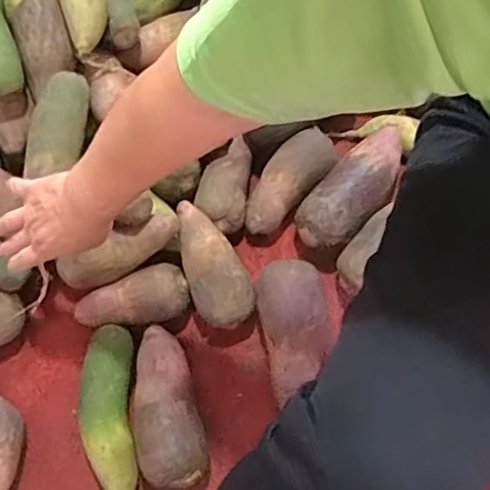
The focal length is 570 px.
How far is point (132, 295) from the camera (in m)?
0.67
